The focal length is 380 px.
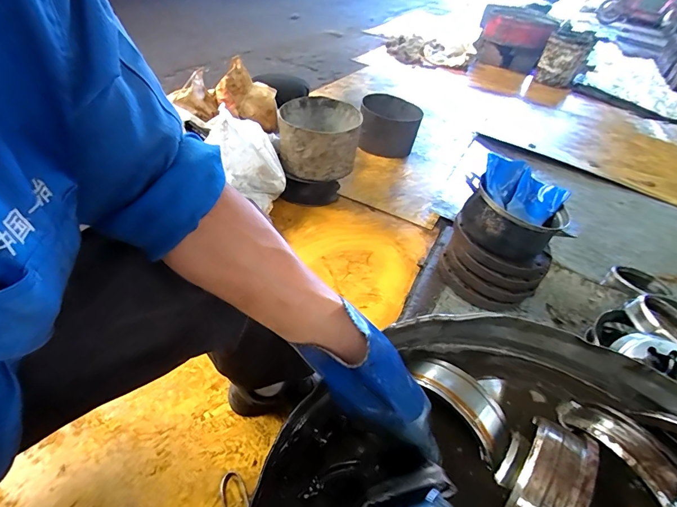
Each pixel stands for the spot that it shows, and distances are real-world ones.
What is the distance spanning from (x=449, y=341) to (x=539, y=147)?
79.61 inches

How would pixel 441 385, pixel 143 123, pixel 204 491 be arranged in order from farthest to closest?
pixel 204 491 → pixel 441 385 → pixel 143 123

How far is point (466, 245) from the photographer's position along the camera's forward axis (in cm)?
107.3

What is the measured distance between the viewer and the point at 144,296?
1.282 feet

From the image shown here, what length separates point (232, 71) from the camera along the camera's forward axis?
122.3cm

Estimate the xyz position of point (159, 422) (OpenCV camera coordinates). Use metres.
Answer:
(-0.364, 0.342, 0.735)

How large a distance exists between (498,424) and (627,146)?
94.54 inches

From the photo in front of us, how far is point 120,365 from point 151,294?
0.109 meters

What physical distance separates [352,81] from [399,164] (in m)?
0.929

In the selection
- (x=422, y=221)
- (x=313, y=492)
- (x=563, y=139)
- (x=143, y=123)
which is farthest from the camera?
(x=563, y=139)

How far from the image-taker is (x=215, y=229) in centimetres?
33.5

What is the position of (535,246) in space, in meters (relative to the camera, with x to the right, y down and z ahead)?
(0.473, -0.018, 0.978)

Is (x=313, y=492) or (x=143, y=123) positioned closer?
(x=143, y=123)

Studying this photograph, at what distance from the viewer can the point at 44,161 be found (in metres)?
0.238

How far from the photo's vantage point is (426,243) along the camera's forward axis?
133.3 centimetres

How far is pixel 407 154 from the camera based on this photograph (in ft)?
5.778

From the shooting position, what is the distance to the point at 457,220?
1.109 meters

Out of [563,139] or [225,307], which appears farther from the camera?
[563,139]

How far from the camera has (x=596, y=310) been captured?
3.823 feet

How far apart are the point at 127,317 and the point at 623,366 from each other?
1.976 feet

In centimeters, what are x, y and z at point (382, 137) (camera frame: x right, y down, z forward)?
(18.5, -51.4, 170.3)

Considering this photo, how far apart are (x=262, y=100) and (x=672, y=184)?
1.922 metres

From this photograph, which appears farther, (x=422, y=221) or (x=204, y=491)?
(x=422, y=221)
